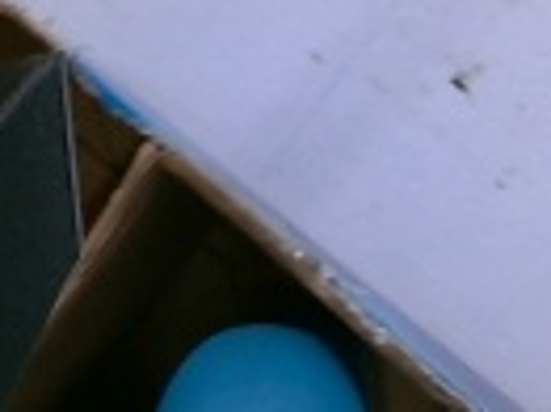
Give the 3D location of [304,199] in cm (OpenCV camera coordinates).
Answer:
(1.2, -0.3, 36.0)

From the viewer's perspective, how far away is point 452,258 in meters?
0.353

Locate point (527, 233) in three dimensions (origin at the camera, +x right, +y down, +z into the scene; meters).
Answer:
(0.097, 0.010, 0.350)

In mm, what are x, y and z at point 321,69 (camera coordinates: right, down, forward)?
(19, -55, 362)

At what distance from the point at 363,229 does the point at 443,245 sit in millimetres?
31

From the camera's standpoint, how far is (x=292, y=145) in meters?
0.362

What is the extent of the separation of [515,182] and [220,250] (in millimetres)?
116

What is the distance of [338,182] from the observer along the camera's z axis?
359 millimetres

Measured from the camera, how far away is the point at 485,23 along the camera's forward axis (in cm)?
35.6

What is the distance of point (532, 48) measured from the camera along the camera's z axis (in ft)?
1.159

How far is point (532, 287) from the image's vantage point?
13.74 inches

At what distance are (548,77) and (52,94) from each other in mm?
289

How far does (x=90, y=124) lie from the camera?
0.367m

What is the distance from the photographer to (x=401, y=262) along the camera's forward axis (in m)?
0.354

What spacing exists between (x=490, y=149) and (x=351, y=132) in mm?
55

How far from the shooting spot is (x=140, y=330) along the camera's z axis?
14.09 inches

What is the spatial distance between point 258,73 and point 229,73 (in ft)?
0.039
